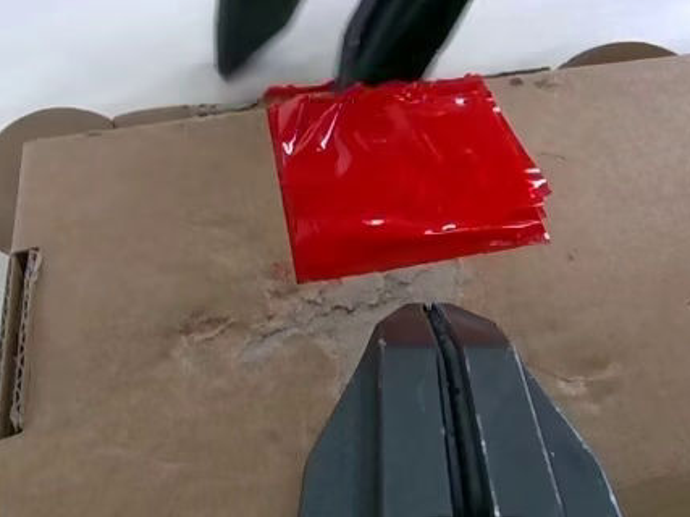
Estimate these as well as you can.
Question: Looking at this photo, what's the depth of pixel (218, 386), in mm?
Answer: ~101 mm

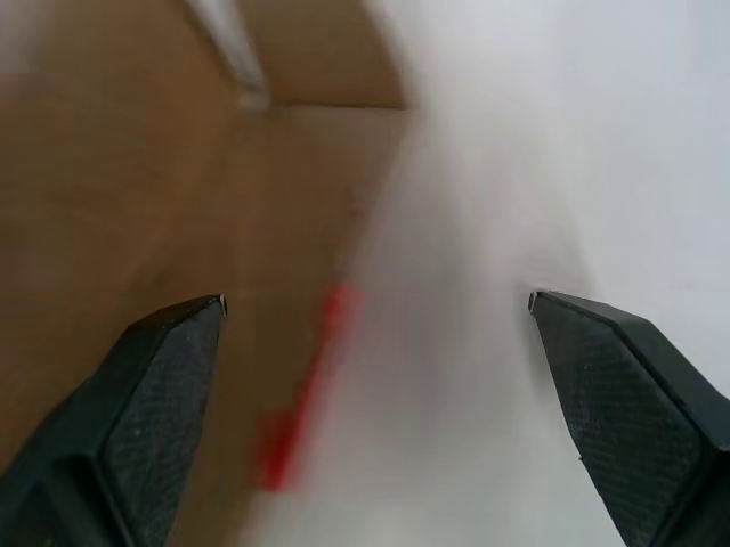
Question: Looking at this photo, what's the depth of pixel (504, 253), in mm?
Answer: ~111 mm

